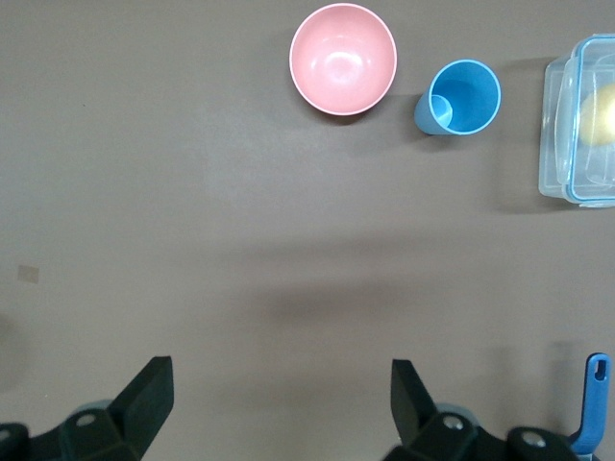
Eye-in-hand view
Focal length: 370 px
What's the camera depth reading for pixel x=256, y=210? roughly 540mm
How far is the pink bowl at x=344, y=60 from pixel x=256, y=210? roughly 239mm
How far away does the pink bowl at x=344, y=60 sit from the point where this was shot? roughly 501mm
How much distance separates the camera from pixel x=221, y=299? roughly 555mm
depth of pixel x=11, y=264 roughly 544mm
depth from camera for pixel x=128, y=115 roughly 520mm
